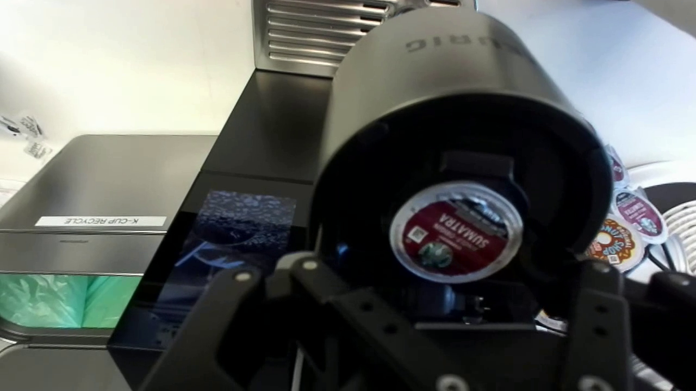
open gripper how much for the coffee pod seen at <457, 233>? 50 millimetres
